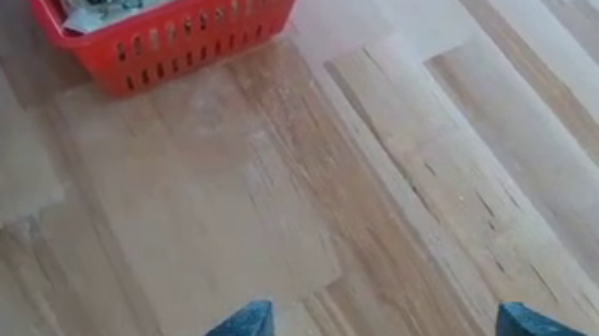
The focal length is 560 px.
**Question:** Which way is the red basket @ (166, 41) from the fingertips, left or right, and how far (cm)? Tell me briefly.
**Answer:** Roughly 8.3 centimeters to the left for the red basket.

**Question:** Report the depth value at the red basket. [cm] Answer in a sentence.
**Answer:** It's roughly 22.8 centimeters from the lens.

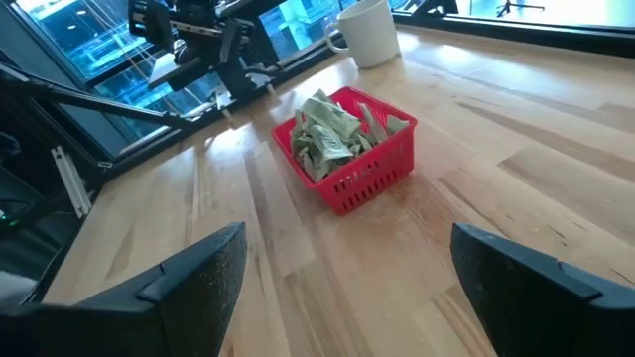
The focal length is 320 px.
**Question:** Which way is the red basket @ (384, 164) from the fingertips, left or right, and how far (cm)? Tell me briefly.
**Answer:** Roughly 4.5 centimeters to the right for the red basket.

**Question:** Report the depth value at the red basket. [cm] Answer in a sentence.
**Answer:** It's roughly 29.2 centimeters from the lens.

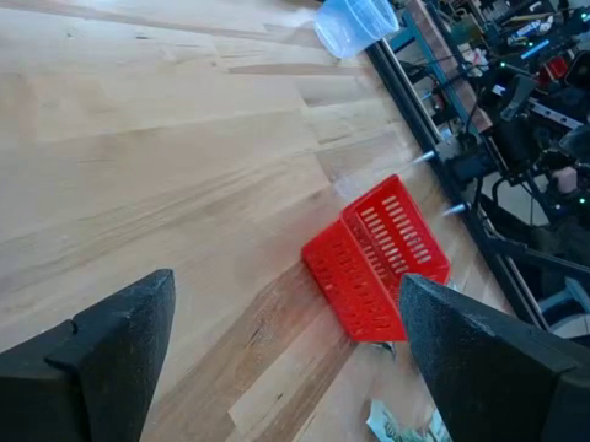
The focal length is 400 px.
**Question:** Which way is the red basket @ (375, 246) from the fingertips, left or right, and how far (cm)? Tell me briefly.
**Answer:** Roughly 11.3 centimeters to the right for the red basket.

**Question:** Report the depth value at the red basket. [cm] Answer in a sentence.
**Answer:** It's roughly 41.9 centimeters from the lens.

